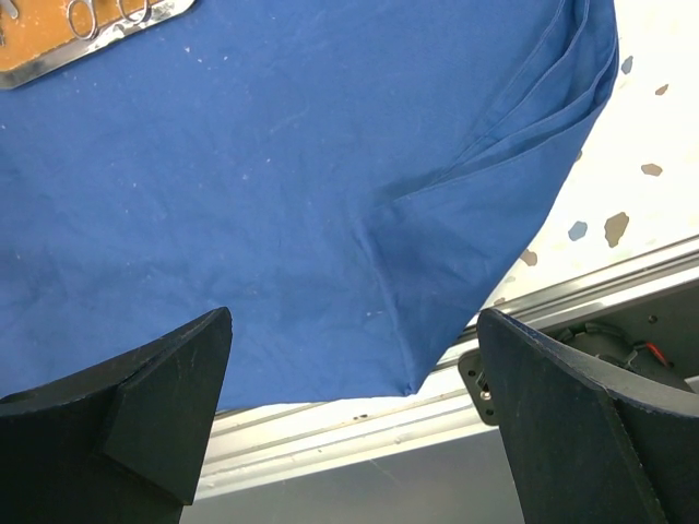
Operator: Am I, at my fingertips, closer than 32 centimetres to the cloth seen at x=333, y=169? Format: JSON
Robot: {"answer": true}
